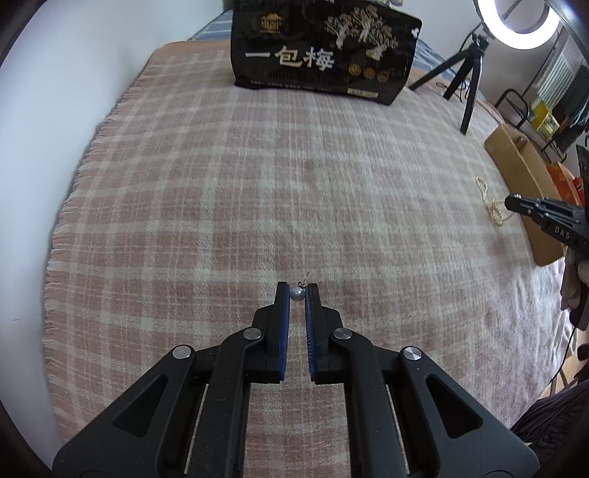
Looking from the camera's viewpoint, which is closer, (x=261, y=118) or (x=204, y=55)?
(x=261, y=118)

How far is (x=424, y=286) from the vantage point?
17.0 centimetres

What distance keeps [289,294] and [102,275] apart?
159 mm

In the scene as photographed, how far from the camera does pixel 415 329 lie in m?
0.154

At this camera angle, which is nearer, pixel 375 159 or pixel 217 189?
pixel 217 189

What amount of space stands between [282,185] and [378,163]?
0.109 meters

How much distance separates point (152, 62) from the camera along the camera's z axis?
0.884 ft

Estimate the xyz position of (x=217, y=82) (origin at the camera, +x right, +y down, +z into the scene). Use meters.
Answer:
(-0.108, -0.209, 0.253)

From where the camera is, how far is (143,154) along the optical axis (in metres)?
0.187

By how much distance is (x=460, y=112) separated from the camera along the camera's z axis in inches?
13.30

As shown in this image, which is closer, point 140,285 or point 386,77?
point 140,285

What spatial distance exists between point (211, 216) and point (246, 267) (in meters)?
0.050

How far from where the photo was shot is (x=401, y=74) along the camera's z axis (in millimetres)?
229

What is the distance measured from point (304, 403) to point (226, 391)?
0.357 ft

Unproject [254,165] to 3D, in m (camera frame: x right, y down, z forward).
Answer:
(-0.037, -0.060, 0.197)

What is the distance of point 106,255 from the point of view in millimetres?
143

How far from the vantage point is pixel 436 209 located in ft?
0.678
